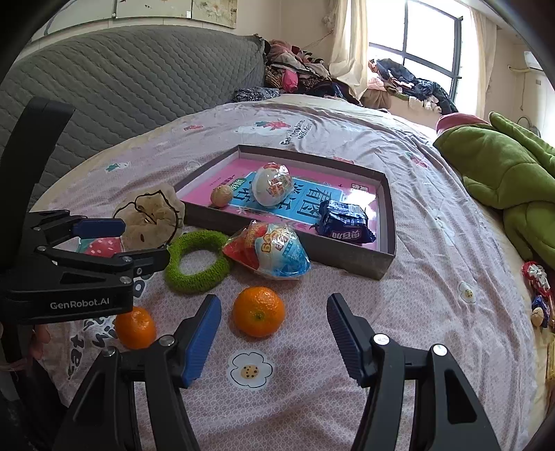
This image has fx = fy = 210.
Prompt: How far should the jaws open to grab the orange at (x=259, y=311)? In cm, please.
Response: I'd put it at 3.9 cm.

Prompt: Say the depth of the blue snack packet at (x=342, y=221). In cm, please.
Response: The blue snack packet at (x=342, y=221) sits about 22.8 cm away.

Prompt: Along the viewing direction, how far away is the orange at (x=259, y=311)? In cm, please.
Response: The depth is 15.2 cm.

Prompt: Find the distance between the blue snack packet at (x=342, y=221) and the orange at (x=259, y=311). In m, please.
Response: Somewhere around 0.136 m.

